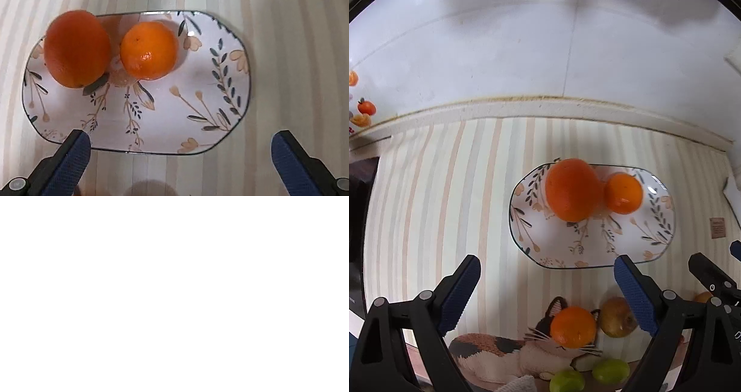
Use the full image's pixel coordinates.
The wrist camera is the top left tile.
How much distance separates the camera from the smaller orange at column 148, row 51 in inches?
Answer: 9.4 inches
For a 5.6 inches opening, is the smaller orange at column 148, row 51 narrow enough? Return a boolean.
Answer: true
